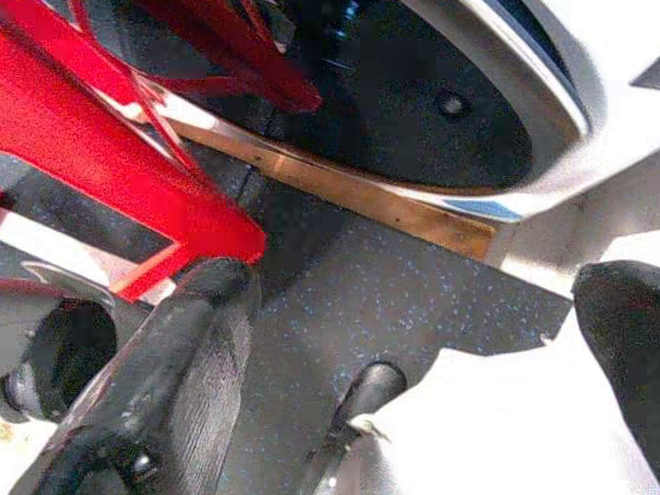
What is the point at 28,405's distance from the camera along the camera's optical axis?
0.304 meters

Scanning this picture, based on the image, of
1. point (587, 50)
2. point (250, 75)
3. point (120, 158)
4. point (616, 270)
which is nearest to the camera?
point (616, 270)

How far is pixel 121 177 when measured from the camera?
40.9 centimetres

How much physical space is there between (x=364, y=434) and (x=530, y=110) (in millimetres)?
205

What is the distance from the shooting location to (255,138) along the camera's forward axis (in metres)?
0.704

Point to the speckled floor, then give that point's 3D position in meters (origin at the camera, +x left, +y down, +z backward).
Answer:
(365, 311), at (-0.047, 0.082, -0.635)

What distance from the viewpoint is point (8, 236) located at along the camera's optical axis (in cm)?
74.4

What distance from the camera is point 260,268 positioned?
671 millimetres

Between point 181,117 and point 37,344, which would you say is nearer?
point 37,344

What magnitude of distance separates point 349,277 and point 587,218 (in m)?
0.404

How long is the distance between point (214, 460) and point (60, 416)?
0.986 feet

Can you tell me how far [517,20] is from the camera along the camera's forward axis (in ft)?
0.611

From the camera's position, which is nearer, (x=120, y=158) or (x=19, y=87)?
(x=19, y=87)

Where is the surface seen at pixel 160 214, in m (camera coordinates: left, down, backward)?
(0.168, -0.034, -0.487)

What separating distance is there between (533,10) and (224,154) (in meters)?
0.562

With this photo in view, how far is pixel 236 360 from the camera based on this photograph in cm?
8.3

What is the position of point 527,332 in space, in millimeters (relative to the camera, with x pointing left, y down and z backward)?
(-255, 109, -616)

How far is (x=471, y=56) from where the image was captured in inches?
8.39
